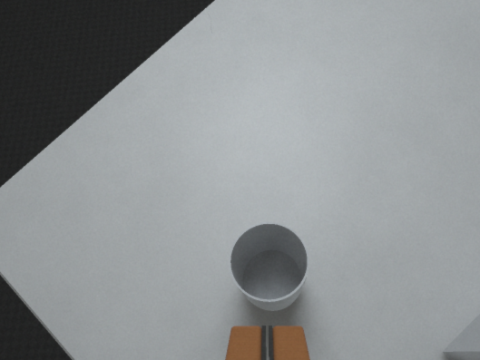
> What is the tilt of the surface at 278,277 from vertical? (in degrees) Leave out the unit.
90
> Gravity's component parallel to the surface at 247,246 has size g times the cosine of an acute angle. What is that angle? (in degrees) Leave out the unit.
1
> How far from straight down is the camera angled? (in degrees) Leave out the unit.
25
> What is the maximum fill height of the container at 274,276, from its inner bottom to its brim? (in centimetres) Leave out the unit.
5.2
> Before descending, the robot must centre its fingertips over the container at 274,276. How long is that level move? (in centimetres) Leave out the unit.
4.2
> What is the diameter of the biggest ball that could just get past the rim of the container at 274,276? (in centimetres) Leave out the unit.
3.9
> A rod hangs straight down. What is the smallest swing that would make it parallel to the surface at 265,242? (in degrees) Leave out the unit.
2
